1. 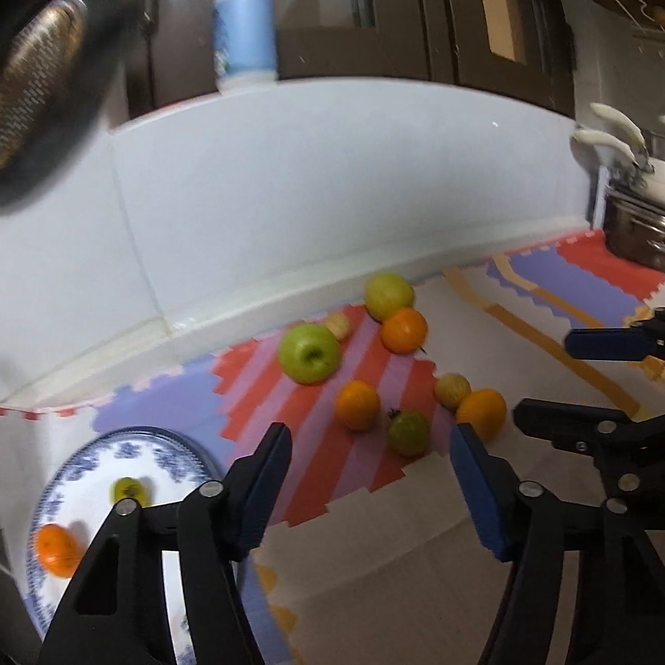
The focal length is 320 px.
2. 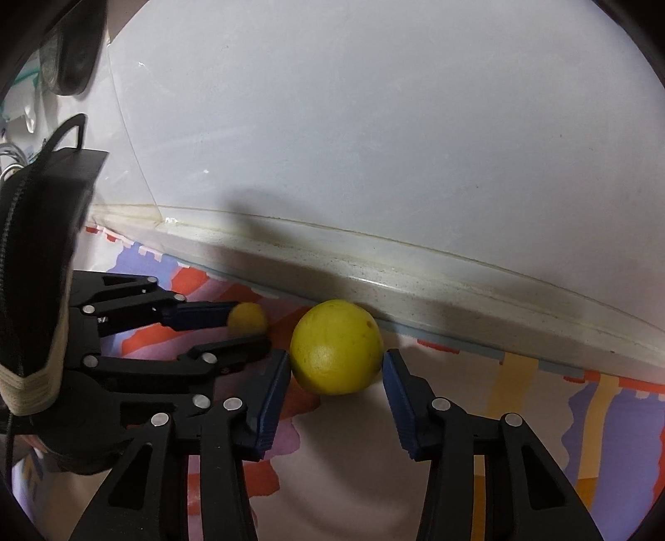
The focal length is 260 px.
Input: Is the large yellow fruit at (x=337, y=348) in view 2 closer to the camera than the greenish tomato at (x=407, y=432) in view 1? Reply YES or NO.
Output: YES
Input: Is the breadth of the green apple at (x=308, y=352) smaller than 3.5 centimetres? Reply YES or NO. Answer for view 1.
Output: NO
